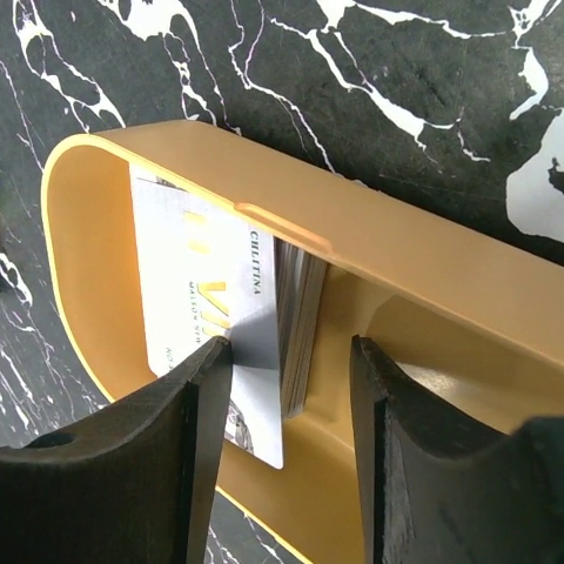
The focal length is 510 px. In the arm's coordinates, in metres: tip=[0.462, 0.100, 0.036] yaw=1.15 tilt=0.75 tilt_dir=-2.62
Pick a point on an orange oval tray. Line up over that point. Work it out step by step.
Orange oval tray: at (475, 253)
Spot straight below the gripper: (288, 347)
Offset right in the image: about 0.050 m
Offset up in the image: about 0.041 m
Image right, in the arm's axes = (cos(yaw), sin(yaw)) = (cos(1.15), sin(1.15)) = (0.408, 0.913)
Image up, in the arm's axes = (-sin(yaw), cos(yaw)) = (-0.913, 0.408)
Move = offset right * image right + offset up * image up = 0.050 * (0.408, 0.913) + 0.041 * (-0.913, 0.408) = (-0.017, 0.062) m
New position = tip + move = (0.462, 0.100) + (-0.017, 0.062) = (0.445, 0.162) m
Distance to move = sqrt((-0.017)^2 + 0.062^2) = 0.064 m
Lined up already (within 0.02 m)? 0.064 >= 0.02, so no
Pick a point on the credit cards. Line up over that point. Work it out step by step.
Credit cards: at (205, 282)
Spot straight below the gripper: (288, 347)
Offset right in the image: about -0.020 m
Offset up in the image: about 0.020 m
Image right, in the arm's axes = (cos(yaw), sin(yaw)) = (cos(1.15), sin(1.15)) = (0.408, 0.913)
Image up, in the arm's axes = (-sin(yaw), cos(yaw)) = (-0.913, 0.408)
Move = offset right * image right + offset up * image up = -0.020 * (0.408, 0.913) + 0.020 * (-0.913, 0.408) = (-0.026, -0.010) m
New position = tip + move = (0.462, 0.100) + (-0.026, -0.010) = (0.436, 0.090) m
Distance to move = sqrt((-0.026)^2 + (-0.010)^2) = 0.028 m
Lined up already (within 0.02 m)? 0.028 >= 0.02, so no
